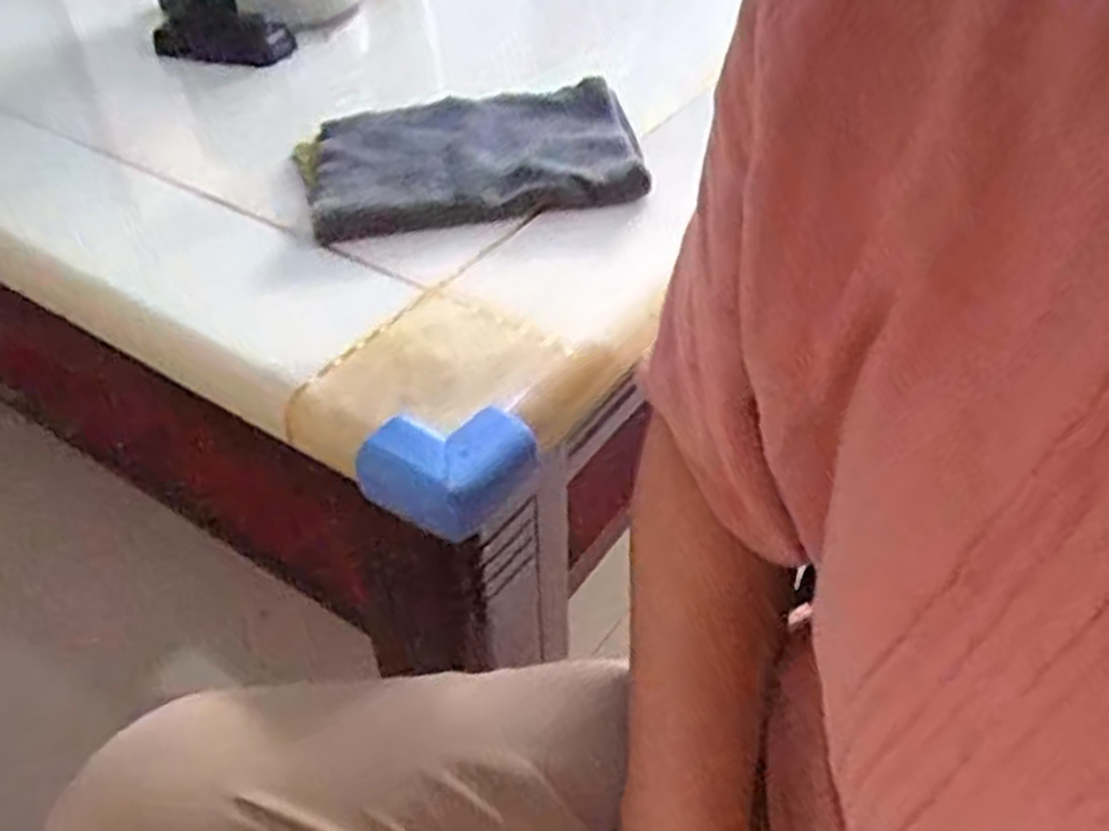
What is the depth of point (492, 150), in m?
0.594
